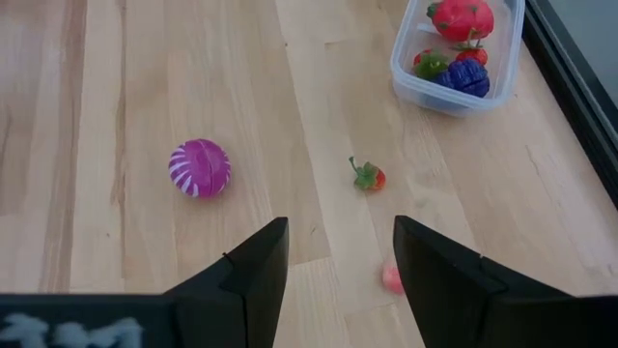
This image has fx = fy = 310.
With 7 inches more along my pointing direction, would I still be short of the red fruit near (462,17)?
Yes.
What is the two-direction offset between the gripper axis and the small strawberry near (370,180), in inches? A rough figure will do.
Shift 2 inches right and 2 inches down.
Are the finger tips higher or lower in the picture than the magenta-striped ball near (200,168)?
The finger tips are lower in the picture.
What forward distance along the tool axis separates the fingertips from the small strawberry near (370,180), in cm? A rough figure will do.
About 19 centimeters along the axis.
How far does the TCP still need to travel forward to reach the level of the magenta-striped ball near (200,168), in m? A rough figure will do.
0.16 meters more.
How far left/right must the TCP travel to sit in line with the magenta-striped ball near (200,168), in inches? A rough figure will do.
It's 4 inches left.
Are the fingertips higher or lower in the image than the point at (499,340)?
In the image, the fingertips appear higher than the point at (499,340).
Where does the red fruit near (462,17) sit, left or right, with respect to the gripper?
The answer is right.
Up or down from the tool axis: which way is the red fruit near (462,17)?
It's up in the gripper's frame.
